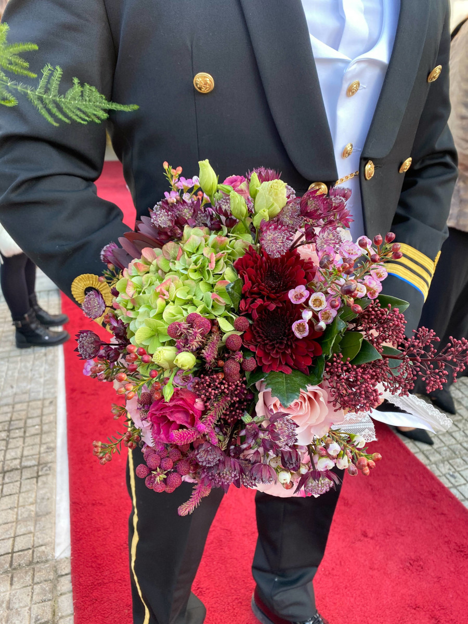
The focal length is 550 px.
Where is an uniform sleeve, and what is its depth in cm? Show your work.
Position in the image: (426, 194)
Opposite edges: (408, 328), (449, 14)
Size in the image = √((449 − 408)² + (328 − 14)²) = 317 px
Physical size ≈ 39.4 cm
Depth = focal length × physical size ÷ size in the image = 550 × 39.4 ÷ 317 = 68.4 cm
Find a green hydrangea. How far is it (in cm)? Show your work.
Position in the image: (179, 285)
Opposite edges: (124, 321), (250, 237)
Size in the image = √((250 − 124)² + (321 − 237)²) = 151 px
Physical size ≈ 11.7 cm
Depth = focal length × physical size ÷ size in the image = 550 × 11.7 ÷ 151 = 42.6 cm
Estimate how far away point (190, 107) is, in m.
0.551
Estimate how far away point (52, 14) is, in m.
0.501
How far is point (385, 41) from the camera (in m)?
0.581
